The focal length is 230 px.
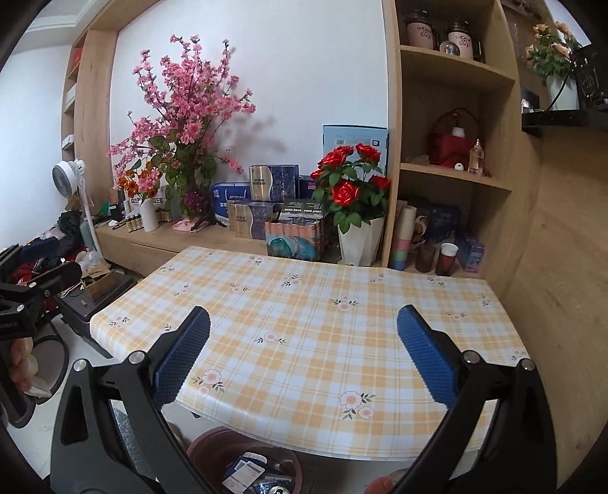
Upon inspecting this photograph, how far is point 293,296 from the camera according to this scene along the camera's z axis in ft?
2.09

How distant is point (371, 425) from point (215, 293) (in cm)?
53.4

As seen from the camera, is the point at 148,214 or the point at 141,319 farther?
the point at 148,214

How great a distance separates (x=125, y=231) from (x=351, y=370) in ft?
5.05

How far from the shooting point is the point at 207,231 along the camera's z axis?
115.4 centimetres

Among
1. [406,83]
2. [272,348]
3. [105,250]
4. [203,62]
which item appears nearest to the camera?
[272,348]

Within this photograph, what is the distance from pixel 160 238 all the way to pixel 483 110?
1.67 meters

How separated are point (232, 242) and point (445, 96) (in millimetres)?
1161

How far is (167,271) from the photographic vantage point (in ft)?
2.40

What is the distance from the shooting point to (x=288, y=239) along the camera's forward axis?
83.2 cm

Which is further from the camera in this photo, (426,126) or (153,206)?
(153,206)

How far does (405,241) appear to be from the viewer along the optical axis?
74.2 cm

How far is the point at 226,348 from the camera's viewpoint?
1.497ft

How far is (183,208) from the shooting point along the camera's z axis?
116.7 centimetres

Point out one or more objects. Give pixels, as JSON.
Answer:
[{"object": "trash bin", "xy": [213, 448]}]

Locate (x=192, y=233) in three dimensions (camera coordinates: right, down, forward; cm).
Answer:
(-58.6, -5.2, 113.3)

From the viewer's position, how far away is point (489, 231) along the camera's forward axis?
0.68 metres

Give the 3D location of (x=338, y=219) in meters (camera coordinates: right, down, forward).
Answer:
(0.101, -0.073, 0.697)
